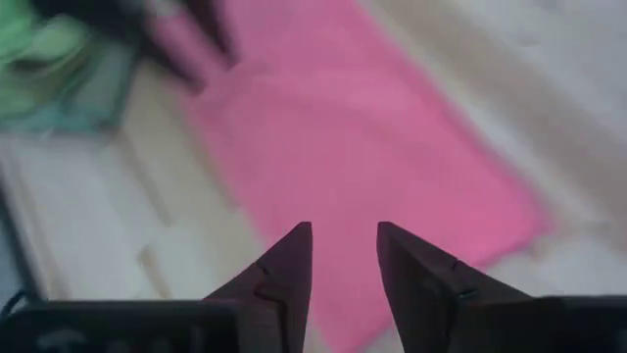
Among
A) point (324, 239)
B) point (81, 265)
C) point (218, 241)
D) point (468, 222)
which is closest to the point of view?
point (468, 222)

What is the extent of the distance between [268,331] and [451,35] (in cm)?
22.7

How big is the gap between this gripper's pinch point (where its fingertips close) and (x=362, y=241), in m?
0.101

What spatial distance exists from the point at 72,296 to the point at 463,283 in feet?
1.044

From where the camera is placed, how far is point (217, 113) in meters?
0.257

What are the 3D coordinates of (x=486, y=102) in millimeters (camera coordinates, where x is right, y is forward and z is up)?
(109, 200, 48)

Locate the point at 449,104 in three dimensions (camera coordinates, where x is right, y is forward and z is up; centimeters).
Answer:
(8.8, 20.6, 4.8)

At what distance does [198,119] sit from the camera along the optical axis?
26.1 centimetres

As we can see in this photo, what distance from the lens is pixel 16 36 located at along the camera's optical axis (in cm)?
24.8

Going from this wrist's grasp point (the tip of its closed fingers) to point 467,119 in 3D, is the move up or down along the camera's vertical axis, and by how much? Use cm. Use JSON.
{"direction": "up", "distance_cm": 5.6}

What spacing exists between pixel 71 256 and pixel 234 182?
0.167 meters

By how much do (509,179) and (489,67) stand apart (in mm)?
74

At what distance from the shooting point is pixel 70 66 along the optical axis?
0.270 metres

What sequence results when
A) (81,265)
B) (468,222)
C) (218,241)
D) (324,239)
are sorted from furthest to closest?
(81,265) → (218,241) → (324,239) → (468,222)

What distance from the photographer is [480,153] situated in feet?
0.640

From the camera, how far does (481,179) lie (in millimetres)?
192

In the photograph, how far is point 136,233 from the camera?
0.257 m

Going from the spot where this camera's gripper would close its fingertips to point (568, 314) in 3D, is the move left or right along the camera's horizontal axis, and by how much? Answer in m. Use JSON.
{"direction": "right", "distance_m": 0.019}

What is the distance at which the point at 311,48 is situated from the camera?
0.796 ft

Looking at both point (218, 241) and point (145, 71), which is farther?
point (145, 71)

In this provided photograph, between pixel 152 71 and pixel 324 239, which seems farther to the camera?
pixel 152 71

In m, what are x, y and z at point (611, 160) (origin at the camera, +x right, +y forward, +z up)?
(0.166, 0.175, 0.010)

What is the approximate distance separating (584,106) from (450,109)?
73 millimetres

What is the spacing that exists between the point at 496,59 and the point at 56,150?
1.253 feet

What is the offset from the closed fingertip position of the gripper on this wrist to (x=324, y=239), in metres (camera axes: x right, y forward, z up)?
(-0.004, 0.104, -0.023)

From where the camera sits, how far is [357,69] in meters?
0.229

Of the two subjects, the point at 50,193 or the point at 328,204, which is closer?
the point at 328,204
